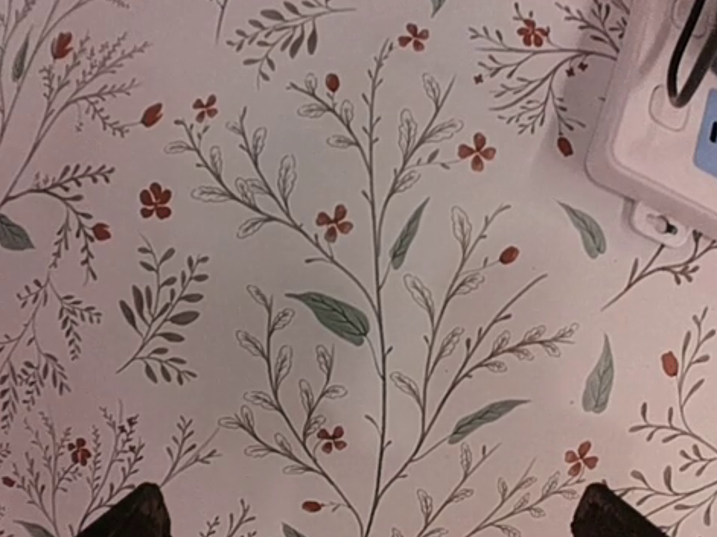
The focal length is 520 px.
Q1. From the camera, how far is the point at (367, 67)?
A1. ~20.0 centimetres

Q2. From the camera, how far is the point at (207, 262)?
A2. ~20.9 centimetres

Q3. From the camera, how far is the point at (326, 457)?
A3. ~20.4 centimetres

Q4. From the camera, how far is the point at (206, 242)?
A4. ~20.9 centimetres

Q5. From the camera, how far is the point at (571, 312)?
A5. ~19.2 centimetres

